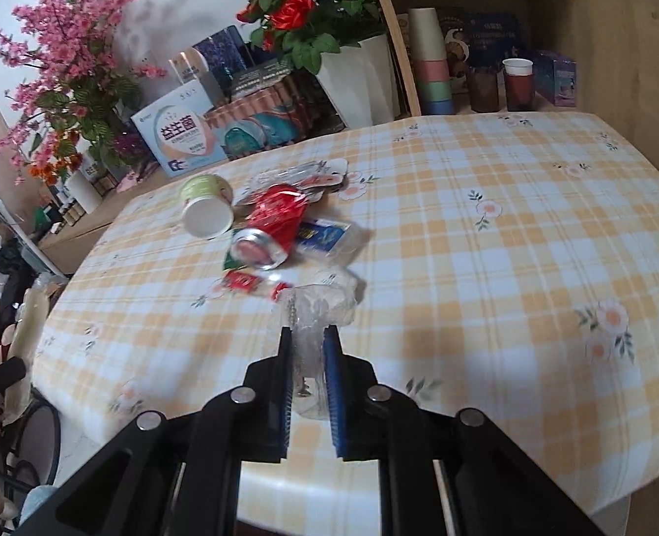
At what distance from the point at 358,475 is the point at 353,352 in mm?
100

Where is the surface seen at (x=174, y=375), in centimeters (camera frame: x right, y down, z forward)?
(-15.7, 11.2, 26.8)

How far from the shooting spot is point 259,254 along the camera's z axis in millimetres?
302

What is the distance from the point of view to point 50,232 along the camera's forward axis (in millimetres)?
1193

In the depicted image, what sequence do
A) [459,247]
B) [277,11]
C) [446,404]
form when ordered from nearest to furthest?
[446,404]
[459,247]
[277,11]

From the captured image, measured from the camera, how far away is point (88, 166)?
3.237 ft

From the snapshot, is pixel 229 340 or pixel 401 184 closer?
pixel 229 340

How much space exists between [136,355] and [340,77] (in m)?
0.558

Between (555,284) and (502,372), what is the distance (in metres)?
0.099

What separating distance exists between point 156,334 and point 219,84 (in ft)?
2.248

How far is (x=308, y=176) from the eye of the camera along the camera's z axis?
42.5 centimetres

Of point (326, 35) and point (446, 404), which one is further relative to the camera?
point (326, 35)

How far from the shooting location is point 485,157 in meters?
0.364

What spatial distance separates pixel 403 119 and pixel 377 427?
553mm

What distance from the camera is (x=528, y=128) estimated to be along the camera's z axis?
0.390 meters

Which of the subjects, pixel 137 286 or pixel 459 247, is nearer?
pixel 459 247

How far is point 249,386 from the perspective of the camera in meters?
0.085

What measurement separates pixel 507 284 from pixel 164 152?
88.4 centimetres

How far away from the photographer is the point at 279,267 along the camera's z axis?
1.093 feet

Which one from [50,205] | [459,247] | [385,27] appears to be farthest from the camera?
[50,205]

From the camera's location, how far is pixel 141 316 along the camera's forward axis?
1.146 feet

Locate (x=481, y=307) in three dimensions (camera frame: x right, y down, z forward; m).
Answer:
(0.126, 0.032, 0.228)

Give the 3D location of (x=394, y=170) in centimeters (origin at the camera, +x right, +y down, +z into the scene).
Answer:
(9.1, -13.4, 39.9)
